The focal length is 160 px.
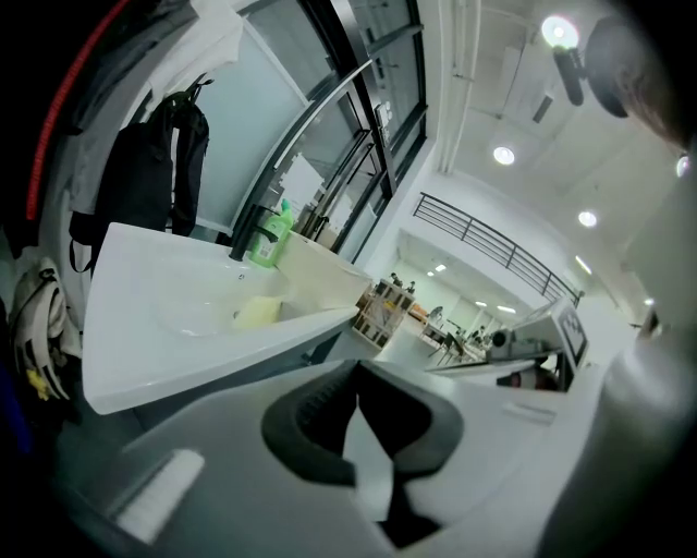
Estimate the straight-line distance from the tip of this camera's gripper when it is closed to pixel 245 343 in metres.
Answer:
0.191

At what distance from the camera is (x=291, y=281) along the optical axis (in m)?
0.545

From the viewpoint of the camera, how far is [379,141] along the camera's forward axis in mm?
1879

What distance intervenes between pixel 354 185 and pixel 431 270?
4438 mm

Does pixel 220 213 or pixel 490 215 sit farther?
pixel 490 215

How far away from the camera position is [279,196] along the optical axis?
130.5cm

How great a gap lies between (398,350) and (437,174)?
5097 millimetres

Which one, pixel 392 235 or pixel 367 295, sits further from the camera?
pixel 392 235

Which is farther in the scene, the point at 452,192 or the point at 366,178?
the point at 452,192

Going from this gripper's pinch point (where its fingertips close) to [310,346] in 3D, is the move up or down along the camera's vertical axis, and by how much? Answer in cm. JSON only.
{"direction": "down", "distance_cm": 12.3}

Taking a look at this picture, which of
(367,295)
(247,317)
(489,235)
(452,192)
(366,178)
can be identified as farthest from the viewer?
(452,192)

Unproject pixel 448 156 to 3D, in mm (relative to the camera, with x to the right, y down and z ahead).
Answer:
(2664, -3427, 3626)

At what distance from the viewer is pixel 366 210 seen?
2.929 meters

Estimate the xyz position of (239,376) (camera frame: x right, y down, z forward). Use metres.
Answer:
(-0.171, 0.148, 0.194)

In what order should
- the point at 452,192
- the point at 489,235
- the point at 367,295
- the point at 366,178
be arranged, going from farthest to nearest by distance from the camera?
the point at 452,192 > the point at 489,235 > the point at 367,295 > the point at 366,178

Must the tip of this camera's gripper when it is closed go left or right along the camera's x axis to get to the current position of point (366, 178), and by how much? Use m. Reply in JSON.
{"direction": "right", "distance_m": 0.196}

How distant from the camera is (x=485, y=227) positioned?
12.376ft

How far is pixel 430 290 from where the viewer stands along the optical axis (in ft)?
17.301

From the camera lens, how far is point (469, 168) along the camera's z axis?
367.7 centimetres

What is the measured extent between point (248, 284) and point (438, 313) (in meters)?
5.426

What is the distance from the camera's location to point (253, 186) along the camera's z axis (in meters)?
1.055

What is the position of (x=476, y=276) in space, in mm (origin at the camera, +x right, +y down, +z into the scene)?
(3559, -44, 4117)

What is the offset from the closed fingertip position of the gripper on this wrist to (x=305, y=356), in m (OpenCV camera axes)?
(-0.236, 0.323, 0.610)

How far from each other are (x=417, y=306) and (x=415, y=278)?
97.5 cm

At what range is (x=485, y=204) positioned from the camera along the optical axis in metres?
3.799

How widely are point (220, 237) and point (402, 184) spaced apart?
3642 millimetres

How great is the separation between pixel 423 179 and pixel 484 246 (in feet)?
8.151
